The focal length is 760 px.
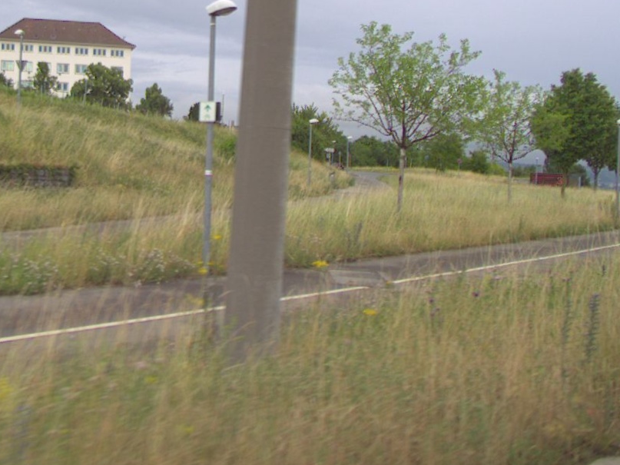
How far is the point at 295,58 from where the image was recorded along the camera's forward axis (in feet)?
17.5

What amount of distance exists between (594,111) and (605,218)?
50.5 ft

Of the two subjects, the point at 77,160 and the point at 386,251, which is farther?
the point at 77,160

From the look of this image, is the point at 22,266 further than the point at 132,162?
No

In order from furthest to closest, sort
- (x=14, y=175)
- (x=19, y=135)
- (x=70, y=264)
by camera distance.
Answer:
(x=19, y=135)
(x=14, y=175)
(x=70, y=264)

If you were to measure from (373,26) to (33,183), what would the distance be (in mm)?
10394

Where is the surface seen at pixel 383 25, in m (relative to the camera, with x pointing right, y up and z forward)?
(1.92, 5.30, 20.88)

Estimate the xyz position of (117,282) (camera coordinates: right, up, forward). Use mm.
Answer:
(-2609, -679, 10196)

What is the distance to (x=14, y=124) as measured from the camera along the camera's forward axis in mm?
24276

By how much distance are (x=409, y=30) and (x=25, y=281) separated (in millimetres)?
14732

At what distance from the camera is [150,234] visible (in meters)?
11.2

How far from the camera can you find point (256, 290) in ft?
34.8

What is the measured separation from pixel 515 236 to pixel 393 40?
5.89 metres

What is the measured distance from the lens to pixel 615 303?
768 centimetres

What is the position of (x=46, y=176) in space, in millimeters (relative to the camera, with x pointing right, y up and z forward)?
(-7622, 1523, 21249)

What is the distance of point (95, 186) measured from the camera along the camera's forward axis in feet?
74.0

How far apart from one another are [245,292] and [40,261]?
278 centimetres

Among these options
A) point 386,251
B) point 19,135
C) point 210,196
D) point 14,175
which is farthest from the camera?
point 210,196

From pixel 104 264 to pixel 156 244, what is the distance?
5.81 feet

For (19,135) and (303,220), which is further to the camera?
(19,135)

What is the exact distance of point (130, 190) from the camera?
2384 cm

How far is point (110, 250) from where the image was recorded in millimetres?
10460

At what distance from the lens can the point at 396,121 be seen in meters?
22.2
